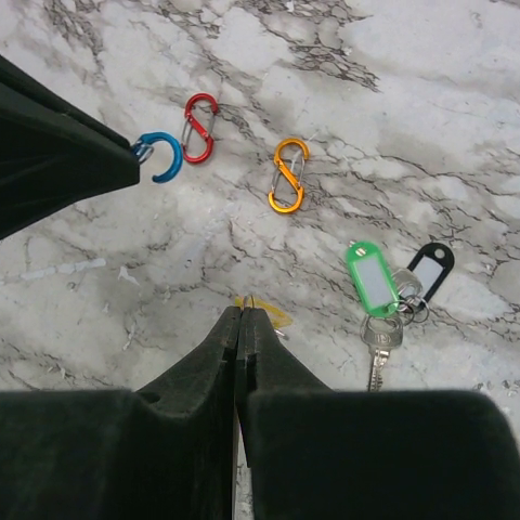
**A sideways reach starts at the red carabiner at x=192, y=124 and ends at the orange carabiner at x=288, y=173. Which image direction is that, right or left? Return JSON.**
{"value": "right"}

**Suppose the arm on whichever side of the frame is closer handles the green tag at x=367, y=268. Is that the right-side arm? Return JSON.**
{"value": "yes"}

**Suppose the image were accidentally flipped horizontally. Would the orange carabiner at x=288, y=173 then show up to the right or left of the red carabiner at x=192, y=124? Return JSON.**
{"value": "left"}

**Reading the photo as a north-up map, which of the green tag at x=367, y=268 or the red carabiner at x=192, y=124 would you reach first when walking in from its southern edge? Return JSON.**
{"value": "the green tag"}

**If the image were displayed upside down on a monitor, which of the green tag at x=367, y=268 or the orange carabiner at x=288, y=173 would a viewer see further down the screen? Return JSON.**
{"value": "the orange carabiner"}

